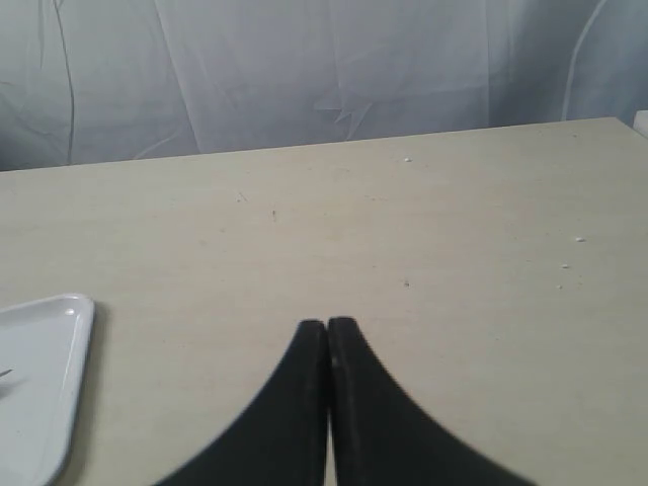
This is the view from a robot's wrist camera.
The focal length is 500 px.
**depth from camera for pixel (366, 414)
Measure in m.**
0.076 m

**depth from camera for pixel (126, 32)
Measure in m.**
0.755 m

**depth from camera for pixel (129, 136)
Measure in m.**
0.847 m

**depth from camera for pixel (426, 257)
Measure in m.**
0.448 m

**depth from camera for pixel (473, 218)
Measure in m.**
0.494 m

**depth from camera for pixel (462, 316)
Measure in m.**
0.381 m

